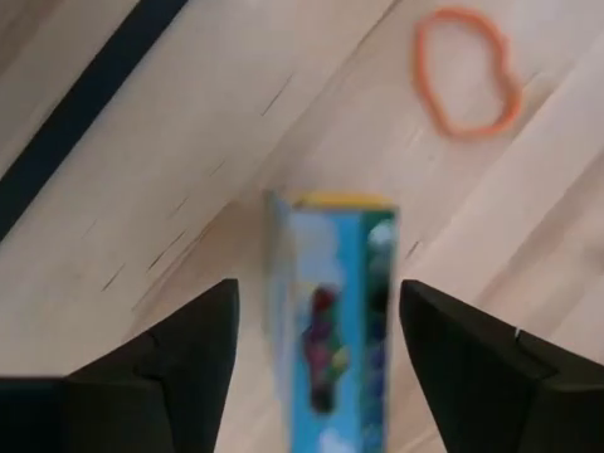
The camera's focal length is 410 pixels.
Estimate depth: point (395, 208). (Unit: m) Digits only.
0.207
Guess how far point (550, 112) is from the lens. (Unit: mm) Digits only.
215
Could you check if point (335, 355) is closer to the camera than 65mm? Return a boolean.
false
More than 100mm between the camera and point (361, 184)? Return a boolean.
true
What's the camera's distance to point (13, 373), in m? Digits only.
0.185
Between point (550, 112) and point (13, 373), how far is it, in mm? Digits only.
296
